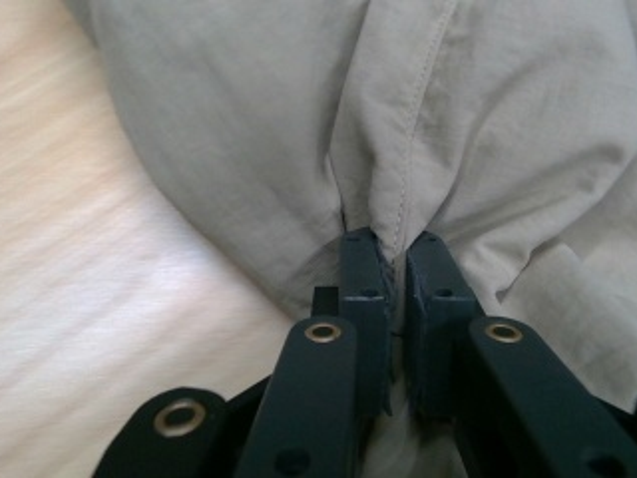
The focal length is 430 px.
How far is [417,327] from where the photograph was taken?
81 millimetres

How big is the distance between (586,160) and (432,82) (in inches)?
1.82

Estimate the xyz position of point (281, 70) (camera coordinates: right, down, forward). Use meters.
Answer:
(-0.009, -0.042, 0.109)

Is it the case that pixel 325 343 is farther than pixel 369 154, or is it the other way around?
pixel 369 154

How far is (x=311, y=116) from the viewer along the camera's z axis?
0.107 meters

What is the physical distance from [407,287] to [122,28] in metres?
0.092

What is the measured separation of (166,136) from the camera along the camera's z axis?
0.102 meters

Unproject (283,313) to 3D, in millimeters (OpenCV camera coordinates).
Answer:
(-7, 16, 94)

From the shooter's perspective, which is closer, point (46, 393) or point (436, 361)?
point (436, 361)

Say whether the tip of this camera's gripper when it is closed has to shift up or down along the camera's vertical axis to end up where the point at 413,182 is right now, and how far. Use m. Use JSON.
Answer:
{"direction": "up", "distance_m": 0.019}

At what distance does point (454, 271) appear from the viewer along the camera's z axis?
85 millimetres

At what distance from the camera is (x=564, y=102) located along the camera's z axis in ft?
0.349

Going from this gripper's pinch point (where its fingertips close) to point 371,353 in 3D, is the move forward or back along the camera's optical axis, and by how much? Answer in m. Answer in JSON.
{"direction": "back", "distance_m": 0.033}

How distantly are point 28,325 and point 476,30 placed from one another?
5.20 inches

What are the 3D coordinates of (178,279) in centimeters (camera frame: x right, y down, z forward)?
(-3.6, 1.0, 11.3)

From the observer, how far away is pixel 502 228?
10.4 cm

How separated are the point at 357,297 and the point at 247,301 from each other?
3.4 centimetres

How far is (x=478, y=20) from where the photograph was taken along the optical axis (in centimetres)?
10.5

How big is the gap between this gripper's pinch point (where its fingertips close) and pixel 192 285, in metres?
0.050

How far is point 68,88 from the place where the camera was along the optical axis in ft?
0.425

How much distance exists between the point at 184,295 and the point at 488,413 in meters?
0.078

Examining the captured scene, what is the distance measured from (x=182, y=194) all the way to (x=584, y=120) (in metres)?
0.101

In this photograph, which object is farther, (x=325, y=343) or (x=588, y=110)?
(x=588, y=110)

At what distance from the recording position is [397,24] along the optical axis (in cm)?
10.4

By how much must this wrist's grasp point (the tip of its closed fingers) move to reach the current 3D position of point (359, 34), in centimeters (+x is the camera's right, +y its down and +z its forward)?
(-0.6, -6.1, 0.3)
